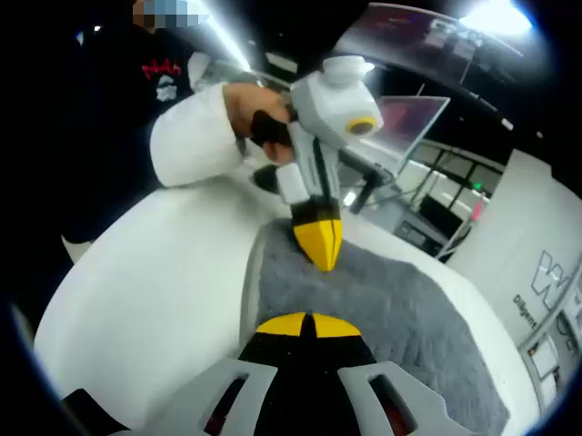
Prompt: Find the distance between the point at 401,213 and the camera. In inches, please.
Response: ~72.0 in

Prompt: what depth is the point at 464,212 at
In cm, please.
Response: ~254.5 cm

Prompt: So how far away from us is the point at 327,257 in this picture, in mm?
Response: ~160 mm

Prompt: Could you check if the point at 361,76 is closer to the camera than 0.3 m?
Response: yes

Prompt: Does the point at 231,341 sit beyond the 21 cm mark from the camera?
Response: no

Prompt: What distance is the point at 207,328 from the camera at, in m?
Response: ~0.086 m

